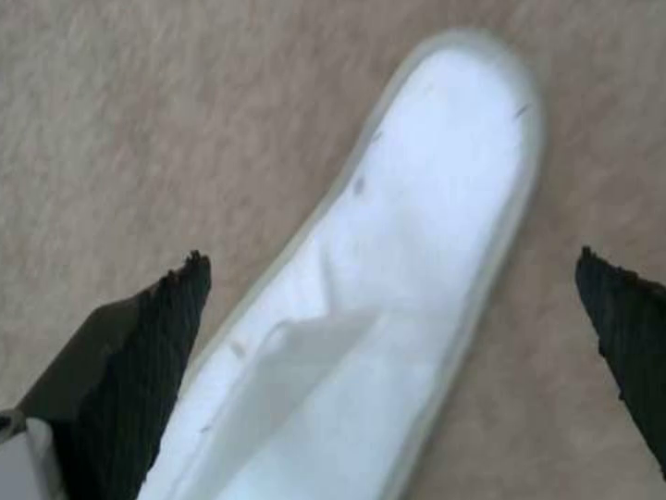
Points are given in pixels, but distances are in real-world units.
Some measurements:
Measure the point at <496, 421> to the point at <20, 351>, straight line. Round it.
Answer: 27cm
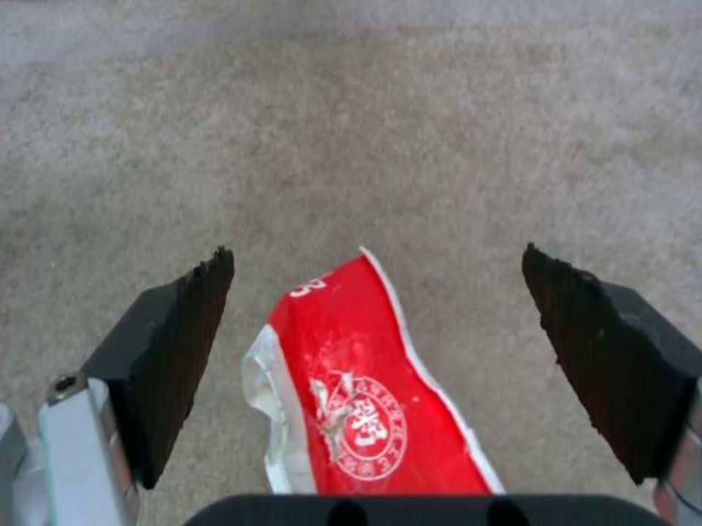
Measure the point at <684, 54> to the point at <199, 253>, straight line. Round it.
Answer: 45cm
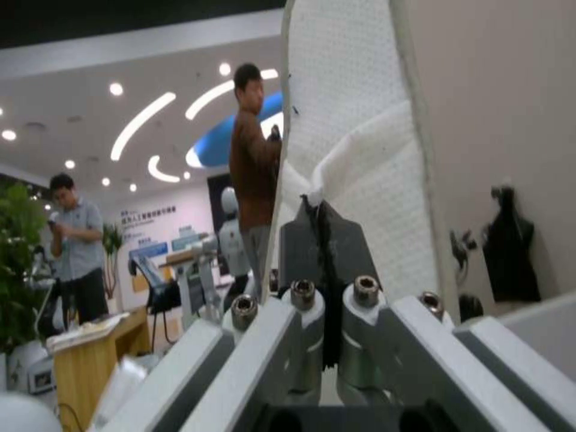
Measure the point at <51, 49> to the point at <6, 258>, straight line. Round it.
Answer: 188cm
